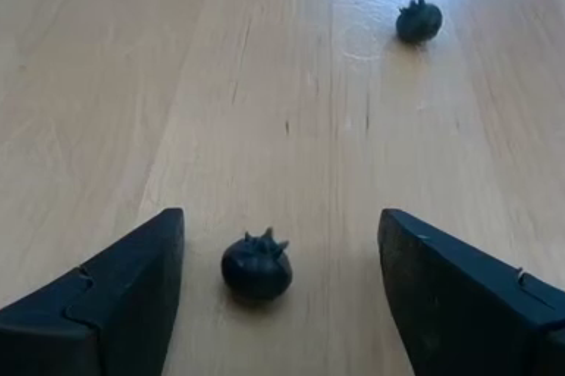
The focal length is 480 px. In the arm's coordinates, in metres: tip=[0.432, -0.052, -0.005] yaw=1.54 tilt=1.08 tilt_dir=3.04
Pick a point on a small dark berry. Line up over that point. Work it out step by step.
Small dark berry: at (257, 268)
Where the gripper would land: (273, 235)
Error right in the image: about -0.006 m
Error up in the image: about -0.010 m
Image right, in the arm's axes = (cos(yaw), sin(yaw)) = (cos(1.54), sin(1.54)) = (0.031, 1.000)
Image up, in the arm's axes = (-sin(yaw), cos(yaw)) = (-1.000, 0.031)
Move = error right * image right + error up * image up = -0.006 * (0.031, 1.000) + (-0.010) * (-1.000, 0.031) = (0.010, -0.006) m
Target = tip + move = (0.432, -0.052) + (0.010, -0.006) = (0.442, -0.058) m
Distance to move = sqrt(0.010^2 + (-0.006)^2) = 0.012 m
Lined up before the move (within 0.02 m)? 0.012 < 0.02, so yes
